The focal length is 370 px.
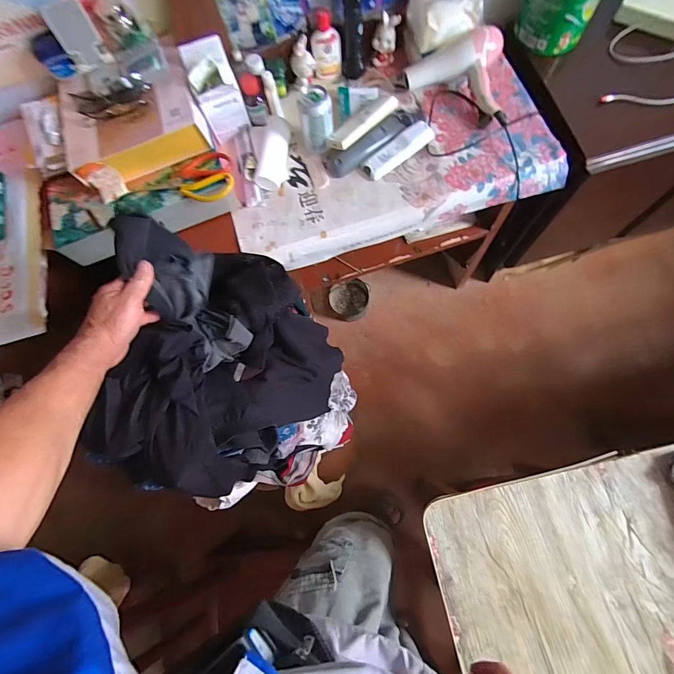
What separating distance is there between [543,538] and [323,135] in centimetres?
83.3

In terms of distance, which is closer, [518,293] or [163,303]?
[163,303]

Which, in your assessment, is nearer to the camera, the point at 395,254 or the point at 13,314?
the point at 13,314

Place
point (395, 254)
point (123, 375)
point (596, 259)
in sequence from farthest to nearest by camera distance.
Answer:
point (596, 259) > point (395, 254) > point (123, 375)

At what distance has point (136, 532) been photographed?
48.51 inches

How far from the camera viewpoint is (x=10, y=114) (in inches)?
29.95

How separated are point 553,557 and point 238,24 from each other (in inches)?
44.14

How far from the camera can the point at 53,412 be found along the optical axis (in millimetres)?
334

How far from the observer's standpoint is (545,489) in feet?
2.064

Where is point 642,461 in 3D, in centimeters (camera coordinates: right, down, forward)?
(51.9, 21.1, 62.9)

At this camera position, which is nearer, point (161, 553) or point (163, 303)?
point (163, 303)

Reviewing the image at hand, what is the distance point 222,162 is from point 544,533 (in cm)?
87.9

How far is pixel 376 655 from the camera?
1.362ft

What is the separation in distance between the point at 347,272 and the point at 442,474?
710 millimetres

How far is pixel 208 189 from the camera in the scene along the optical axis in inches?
27.88

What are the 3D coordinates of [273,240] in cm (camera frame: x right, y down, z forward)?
(-12.8, -19.4, 74.1)

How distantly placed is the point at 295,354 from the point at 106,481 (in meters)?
0.929

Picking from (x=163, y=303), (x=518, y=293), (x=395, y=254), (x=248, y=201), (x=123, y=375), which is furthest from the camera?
(x=518, y=293)

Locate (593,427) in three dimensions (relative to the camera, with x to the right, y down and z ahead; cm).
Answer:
(83.8, 29.7, 121.2)

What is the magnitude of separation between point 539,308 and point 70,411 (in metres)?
1.490

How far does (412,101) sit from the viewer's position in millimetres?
816

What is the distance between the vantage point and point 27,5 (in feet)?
2.100

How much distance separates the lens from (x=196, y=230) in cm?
74.4
